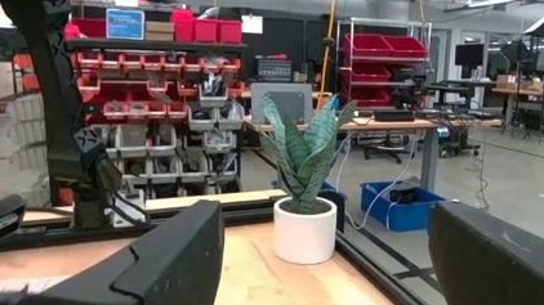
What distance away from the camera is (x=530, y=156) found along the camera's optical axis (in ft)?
16.250

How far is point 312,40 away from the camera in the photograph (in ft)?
15.843

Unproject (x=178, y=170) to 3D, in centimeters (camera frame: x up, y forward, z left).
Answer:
(-11.0, 262.8, 57.9)

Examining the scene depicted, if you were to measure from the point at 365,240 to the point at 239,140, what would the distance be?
1.139 meters

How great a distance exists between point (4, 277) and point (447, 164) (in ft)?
15.203

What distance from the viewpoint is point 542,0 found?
210.68 inches

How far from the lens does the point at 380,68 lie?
504.1 centimetres

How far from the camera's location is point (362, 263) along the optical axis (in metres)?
0.595

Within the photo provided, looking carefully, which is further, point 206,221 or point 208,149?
point 208,149

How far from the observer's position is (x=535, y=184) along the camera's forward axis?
13.274 ft

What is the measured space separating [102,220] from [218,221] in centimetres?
65.6

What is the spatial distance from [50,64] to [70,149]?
0.127 meters

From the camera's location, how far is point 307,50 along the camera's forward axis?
4.811 metres

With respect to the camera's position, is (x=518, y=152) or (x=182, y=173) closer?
(x=182, y=173)

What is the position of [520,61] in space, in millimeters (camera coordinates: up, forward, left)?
(1152, 5067, -3125)

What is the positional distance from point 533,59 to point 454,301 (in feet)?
20.031

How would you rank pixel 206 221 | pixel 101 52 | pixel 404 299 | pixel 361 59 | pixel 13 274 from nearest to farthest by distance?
pixel 206 221 → pixel 404 299 → pixel 13 274 → pixel 101 52 → pixel 361 59

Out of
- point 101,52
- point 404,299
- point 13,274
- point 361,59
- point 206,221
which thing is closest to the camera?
point 206,221

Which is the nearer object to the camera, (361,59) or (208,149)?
(208,149)

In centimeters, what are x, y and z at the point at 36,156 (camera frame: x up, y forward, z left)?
(-2.6, 307.1, 170.0)

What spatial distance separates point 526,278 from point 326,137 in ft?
1.824

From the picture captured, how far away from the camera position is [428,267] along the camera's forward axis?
254.4 centimetres

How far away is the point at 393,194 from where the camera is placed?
3.237 metres
